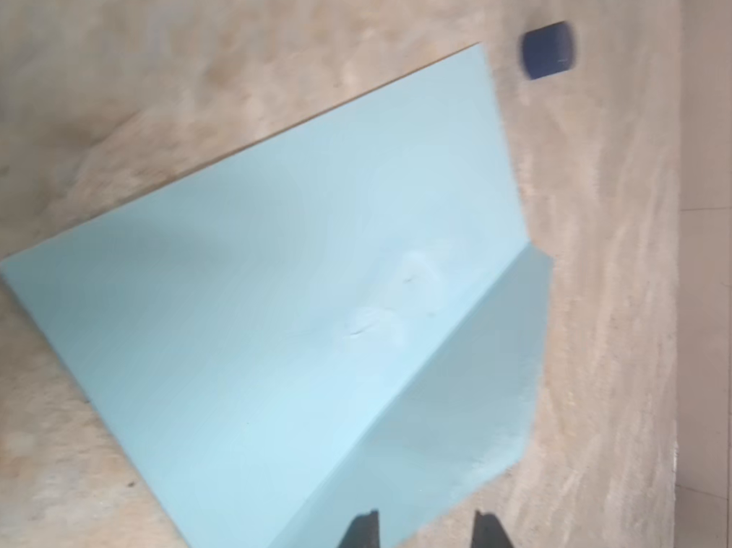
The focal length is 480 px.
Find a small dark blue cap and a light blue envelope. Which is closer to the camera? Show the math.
Small dark blue cap: pixel (547, 46), depth: about 27.6 cm
Light blue envelope: pixel (292, 320), depth: about 16.6 cm
Comparison: 16.6 < 27.6
Answer: light blue envelope
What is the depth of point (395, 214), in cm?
20.4
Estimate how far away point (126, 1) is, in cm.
12.7
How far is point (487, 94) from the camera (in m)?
0.257
